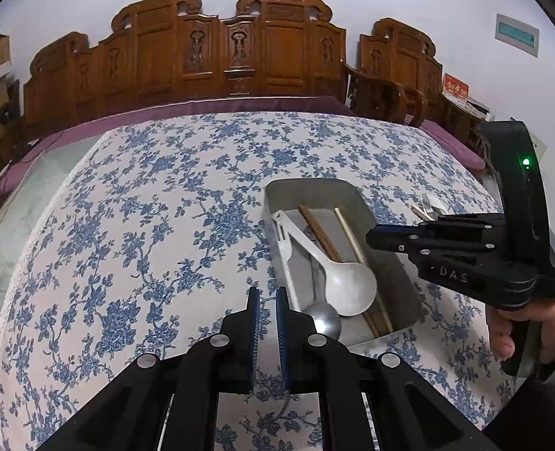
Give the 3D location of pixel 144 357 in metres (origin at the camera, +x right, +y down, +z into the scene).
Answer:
(-0.046, 0.045, 0.063)

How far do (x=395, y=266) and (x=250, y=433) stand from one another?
21.2 cm

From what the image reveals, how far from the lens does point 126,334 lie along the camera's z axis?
0.616 ft

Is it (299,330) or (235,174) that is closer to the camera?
(299,330)

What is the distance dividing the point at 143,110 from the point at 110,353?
3.925 ft

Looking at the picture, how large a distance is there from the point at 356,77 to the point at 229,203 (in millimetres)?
1068

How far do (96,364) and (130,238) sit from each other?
17.2 centimetres

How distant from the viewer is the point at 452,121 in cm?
116.9

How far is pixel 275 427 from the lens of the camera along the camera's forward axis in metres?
0.15

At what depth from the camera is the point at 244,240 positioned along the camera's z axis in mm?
290

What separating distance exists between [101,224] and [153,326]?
7.75 inches

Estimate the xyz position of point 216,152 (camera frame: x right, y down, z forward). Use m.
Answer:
(-0.117, -0.142, 0.437)

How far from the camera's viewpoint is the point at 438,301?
0.800 ft

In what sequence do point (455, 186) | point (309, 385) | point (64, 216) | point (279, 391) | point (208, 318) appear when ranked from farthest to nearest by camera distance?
point (455, 186)
point (64, 216)
point (208, 318)
point (279, 391)
point (309, 385)

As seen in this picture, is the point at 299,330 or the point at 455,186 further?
the point at 455,186

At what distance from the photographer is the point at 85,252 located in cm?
24.8

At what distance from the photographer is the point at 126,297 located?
216 millimetres

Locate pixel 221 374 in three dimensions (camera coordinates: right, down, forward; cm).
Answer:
(-1.8, 4.9, 6.6)

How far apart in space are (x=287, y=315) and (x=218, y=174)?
333 mm

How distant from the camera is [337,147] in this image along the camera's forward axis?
49.7 centimetres

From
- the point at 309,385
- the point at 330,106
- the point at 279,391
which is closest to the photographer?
the point at 309,385

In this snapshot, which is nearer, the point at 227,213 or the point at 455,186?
the point at 227,213

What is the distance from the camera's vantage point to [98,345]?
171 millimetres
